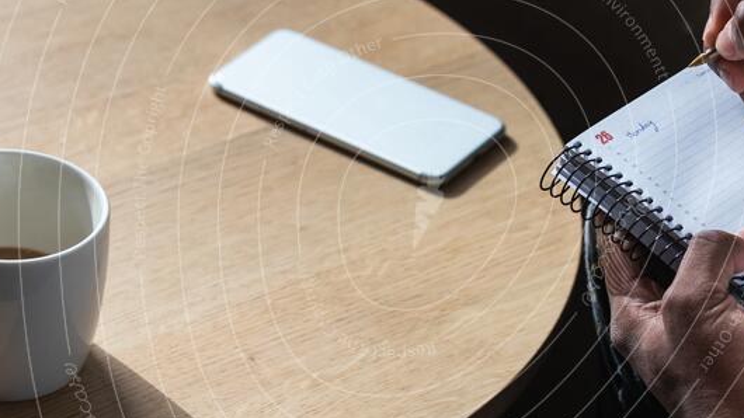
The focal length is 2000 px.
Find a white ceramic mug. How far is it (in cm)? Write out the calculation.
Position in the image: (6, 295)
Edges: (3, 399), (9, 149)
Apparent size = sqrt((9 - 3)^2 + (399 - 149)^2) = 250 px
Actual size ≈ 10.3 cm
Depth = focal length * actual size / apparent size = 2000 * 10.3 / 250 = 82.4 cm
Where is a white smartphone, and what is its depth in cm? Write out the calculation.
Position in the image: (358, 105)
Edges: (229, 63), (482, 150)
Apparent size = sqrt((482 - 229)^2 + (150 - 63)^2) = 268 px
Actual size ≈ 13.5 cm
Depth = focal length * actual size / apparent size = 2000 * 13.5 / 268 = 100.7 cm
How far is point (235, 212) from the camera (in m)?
0.941
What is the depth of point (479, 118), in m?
1.012
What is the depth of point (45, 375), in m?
0.834
